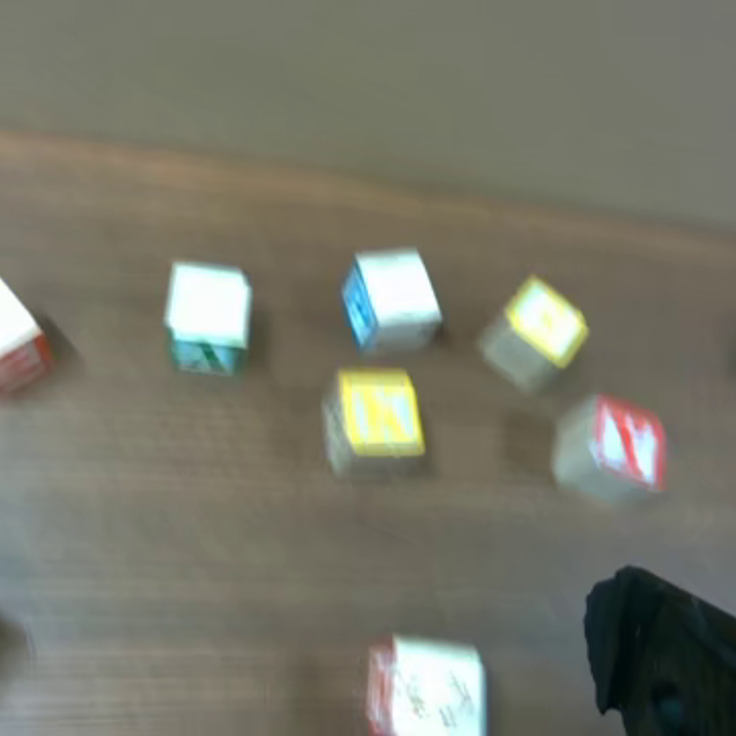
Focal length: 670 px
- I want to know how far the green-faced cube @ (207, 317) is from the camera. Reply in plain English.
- The green-faced cube @ (207, 317) appears at a camera distance of 0.267 m.
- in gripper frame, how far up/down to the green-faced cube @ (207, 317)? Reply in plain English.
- In the gripper frame, the vertical correction needed to align with the green-faced cube @ (207, 317) is 0.027 m down.
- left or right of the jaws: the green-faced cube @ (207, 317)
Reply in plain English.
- Aligning the TCP with the green-faced cube @ (207, 317) requires a shift to the left.
